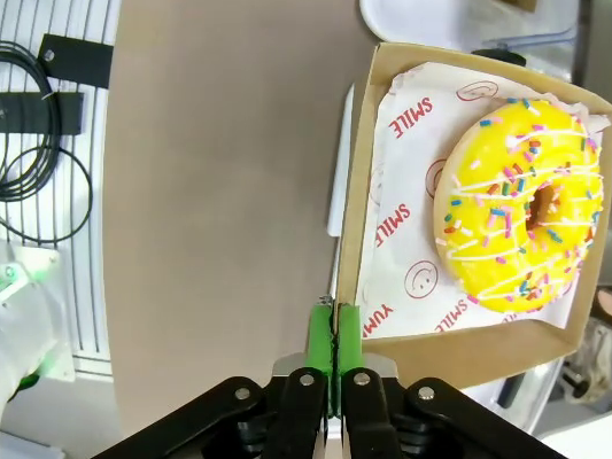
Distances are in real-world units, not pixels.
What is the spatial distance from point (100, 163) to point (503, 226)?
0.53m

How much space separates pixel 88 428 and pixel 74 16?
1.67 metres

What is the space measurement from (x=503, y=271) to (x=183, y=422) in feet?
0.49

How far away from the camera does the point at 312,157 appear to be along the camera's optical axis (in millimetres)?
429

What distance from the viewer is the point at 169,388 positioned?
1.577ft

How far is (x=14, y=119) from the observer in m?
0.48

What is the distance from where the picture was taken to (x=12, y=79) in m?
0.46

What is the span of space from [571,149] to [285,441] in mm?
174

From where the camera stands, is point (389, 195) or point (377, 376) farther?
point (389, 195)

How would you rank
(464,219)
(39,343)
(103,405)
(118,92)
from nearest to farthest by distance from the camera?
(464,219) < (118,92) < (39,343) < (103,405)

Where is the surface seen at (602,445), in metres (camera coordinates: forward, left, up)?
(0.735, -0.719, -0.536)

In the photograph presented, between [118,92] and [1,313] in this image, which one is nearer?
[118,92]

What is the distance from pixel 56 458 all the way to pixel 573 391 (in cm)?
219.1

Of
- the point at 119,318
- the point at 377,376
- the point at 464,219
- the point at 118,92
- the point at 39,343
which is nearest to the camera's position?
the point at 377,376

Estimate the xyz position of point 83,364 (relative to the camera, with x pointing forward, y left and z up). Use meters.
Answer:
(0.613, 0.378, -0.229)

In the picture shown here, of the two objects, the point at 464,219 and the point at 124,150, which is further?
the point at 124,150

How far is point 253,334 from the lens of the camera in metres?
0.48

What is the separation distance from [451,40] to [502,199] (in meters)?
0.30

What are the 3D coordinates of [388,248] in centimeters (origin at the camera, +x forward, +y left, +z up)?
(18.7, -3.7, -0.9)

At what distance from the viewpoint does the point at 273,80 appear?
1.317 ft

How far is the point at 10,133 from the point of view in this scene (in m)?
0.49

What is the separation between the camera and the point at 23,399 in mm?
1412

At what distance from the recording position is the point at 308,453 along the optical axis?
80 millimetres
